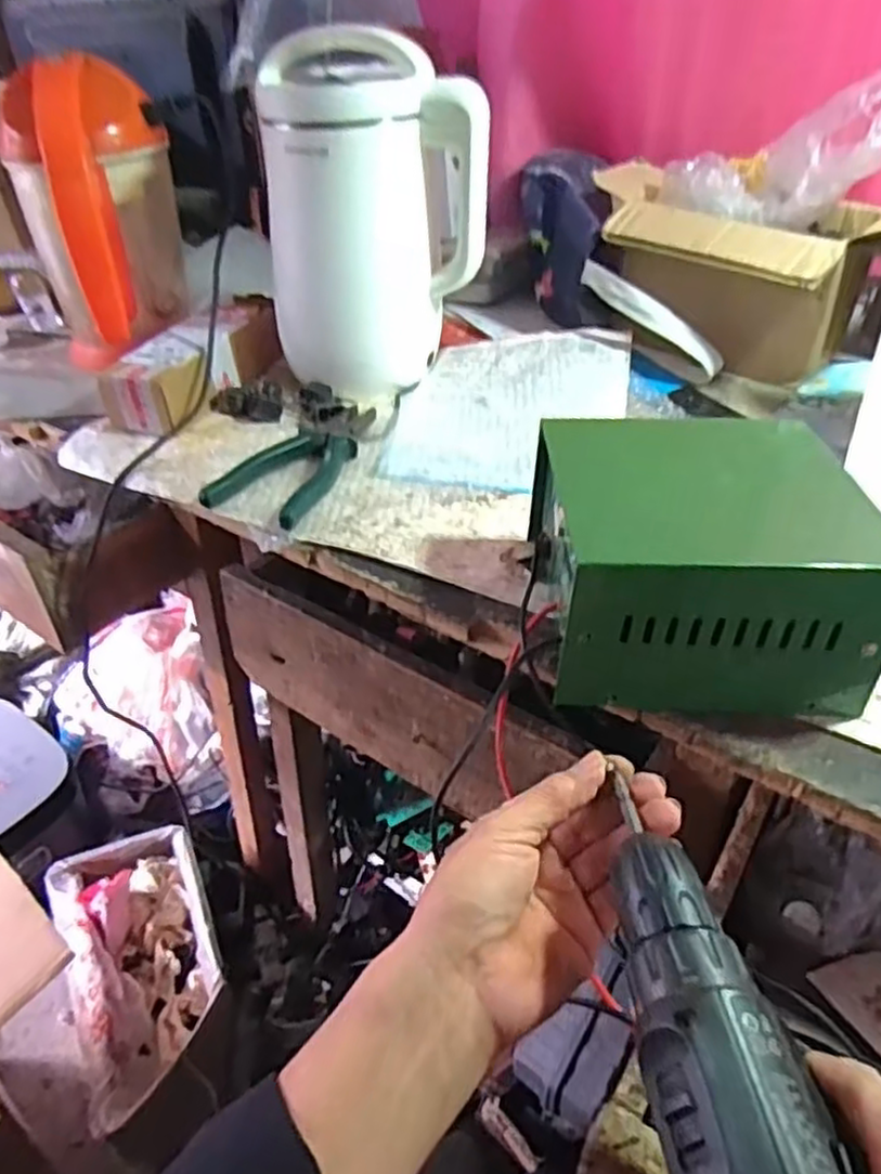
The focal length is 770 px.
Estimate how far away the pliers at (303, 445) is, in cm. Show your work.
Edges: (210, 509), (374, 411)
Physical size across the view ≈ 16.7 cm
Size in pixels = √((374 − 210)² + (509 − 411)²) = 191 px
Distance = focal length × physical size ÷ size in pixels = 770 × 16.7 ÷ 191 = 67.3 cm
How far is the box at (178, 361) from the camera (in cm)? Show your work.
Edges: (103, 413), (273, 312)
Physical size across the view ≈ 20.2 cm
Size in pixels = √((273 − 103)² + (413 − 312)²) = 198 px
Distance = focal length × physical size ÷ size in pixels = 770 × 20.2 ÷ 198 = 78.6 cm
